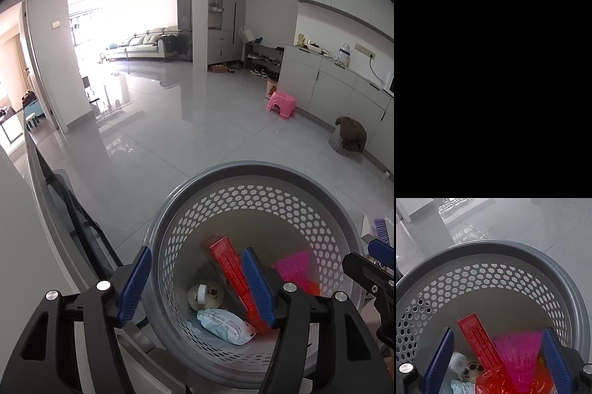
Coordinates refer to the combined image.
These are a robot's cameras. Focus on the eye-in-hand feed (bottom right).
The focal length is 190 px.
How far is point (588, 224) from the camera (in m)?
1.303
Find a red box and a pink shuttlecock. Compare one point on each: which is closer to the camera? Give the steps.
Red box: pixel (478, 343), depth ~ 31.5 cm
Pink shuttlecock: pixel (521, 354), depth ~ 23.6 cm
Comparison: 23.6 < 31.5
Closer: pink shuttlecock
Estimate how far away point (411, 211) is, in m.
2.099
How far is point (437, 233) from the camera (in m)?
1.761
